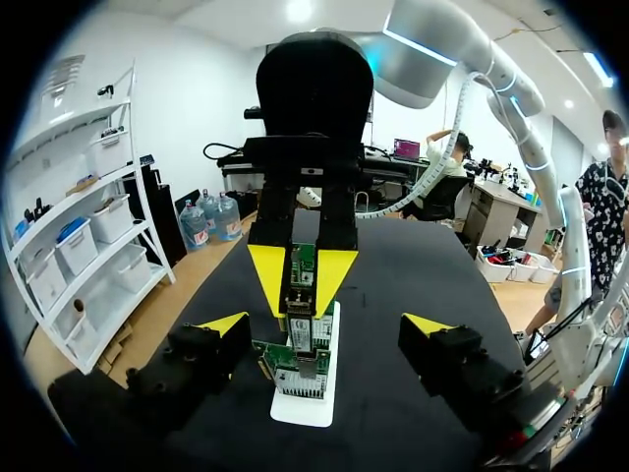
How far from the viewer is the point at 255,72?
241.8 centimetres

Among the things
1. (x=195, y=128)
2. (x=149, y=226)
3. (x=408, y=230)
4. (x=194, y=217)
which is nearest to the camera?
(x=408, y=230)

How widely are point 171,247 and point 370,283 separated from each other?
1808 millimetres

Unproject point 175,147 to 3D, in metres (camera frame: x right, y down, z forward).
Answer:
(-1.562, -0.983, 1.592)

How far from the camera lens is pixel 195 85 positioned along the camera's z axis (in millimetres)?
1498

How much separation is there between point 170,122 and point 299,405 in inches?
94.79

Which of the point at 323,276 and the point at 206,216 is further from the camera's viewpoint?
the point at 206,216

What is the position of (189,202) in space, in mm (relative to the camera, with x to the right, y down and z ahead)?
(-1297, -370, 1660)

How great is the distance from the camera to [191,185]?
1.985 metres

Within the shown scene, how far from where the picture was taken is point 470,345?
0.206 feet

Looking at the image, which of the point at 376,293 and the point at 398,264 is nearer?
the point at 376,293

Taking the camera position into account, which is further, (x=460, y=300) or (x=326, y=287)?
(x=460, y=300)

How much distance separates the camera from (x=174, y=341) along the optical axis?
0.189ft

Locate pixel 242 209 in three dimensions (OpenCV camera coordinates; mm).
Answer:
(-1003, -375, 2380)

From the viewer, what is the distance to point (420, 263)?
49.1 centimetres

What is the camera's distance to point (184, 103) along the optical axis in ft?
4.852

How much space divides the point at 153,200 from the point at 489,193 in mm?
2890

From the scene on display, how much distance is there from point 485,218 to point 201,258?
8.716 feet

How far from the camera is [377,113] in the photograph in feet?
8.189

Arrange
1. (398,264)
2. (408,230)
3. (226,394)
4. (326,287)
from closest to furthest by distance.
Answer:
(326,287), (226,394), (398,264), (408,230)

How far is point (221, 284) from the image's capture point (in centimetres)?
40.4

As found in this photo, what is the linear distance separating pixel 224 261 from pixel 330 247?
1.409 feet

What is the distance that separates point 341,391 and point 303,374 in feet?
0.403
